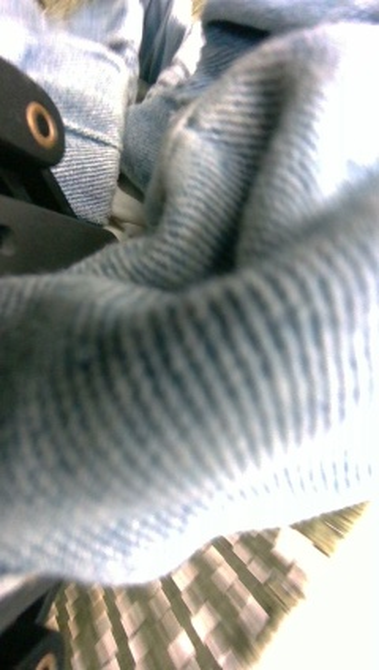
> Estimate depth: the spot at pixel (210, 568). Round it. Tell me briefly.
That's 14 centimetres.
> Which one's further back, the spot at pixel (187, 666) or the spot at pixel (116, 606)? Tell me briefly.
Looks like the spot at pixel (116, 606).
